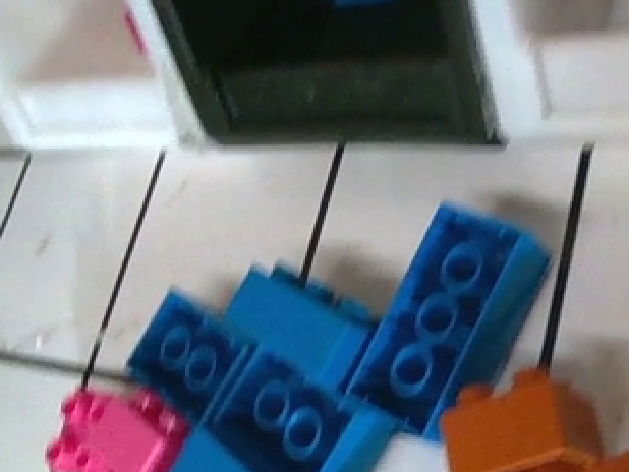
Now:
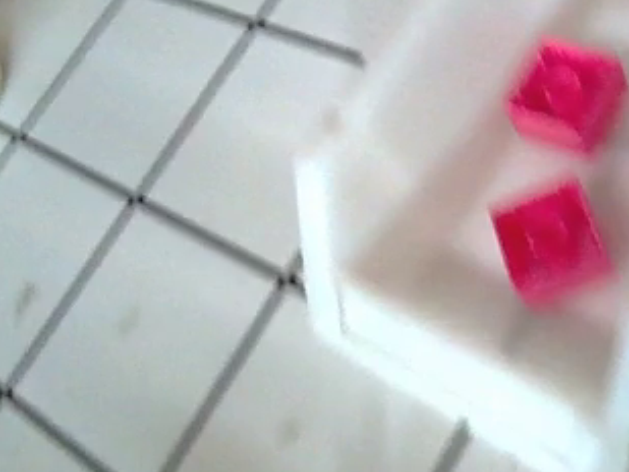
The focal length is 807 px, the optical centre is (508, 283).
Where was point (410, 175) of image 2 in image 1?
[58, 10]
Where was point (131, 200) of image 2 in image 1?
out of view
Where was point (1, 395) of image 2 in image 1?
out of view
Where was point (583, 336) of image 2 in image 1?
hidden
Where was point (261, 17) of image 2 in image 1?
out of view
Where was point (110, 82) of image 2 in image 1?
out of view
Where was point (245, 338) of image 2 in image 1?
[8, 203]
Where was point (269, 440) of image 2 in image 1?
[30, 258]
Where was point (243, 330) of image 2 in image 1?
[6, 199]
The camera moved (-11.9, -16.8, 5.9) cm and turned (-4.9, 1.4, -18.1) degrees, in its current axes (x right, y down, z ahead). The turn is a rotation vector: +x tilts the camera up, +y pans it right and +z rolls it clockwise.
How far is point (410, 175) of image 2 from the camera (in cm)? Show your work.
Same point in image 1: (58, 10)
Lens distortion: small
Corrected for the turn = (58, 10) rotated by (4.9, -1.4, 18.1) degrees = (138, -211)
Shift in y = -211 - 175 = -386 px
Pixels from centre = -211 - 283 = -494 px
Depth = (focal length * move down - pixels from centre * move ahead) / shift = (807 * (-16.8) - (-494) * 5.9) / (-386) = (-13557.6 - (-2914.6)) / (-386) = -10643 / (-386) = 27.6 cm
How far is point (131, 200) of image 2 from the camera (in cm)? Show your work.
Same point in image 1: out of view, so can't triangulate
Depth ~ 36.4 cm
